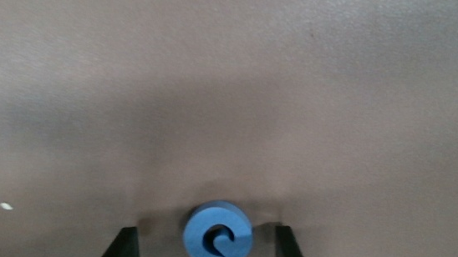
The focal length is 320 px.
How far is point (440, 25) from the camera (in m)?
0.137
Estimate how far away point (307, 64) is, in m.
0.142
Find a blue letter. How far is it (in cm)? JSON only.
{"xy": [218, 234], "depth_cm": 15.1}
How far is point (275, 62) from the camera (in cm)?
14.2
